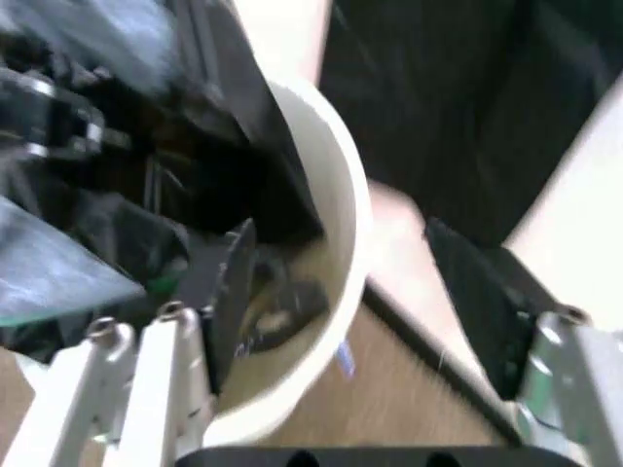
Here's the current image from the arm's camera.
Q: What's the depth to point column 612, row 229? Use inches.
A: ~13.0 inches
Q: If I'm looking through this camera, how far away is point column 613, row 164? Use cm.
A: ~30.6 centimetres
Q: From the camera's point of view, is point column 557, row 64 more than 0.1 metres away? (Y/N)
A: Y
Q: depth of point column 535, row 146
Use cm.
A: ~29.6 centimetres
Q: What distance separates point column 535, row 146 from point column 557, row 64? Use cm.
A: ~5.8 centimetres
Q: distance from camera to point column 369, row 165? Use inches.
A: ~18.5 inches
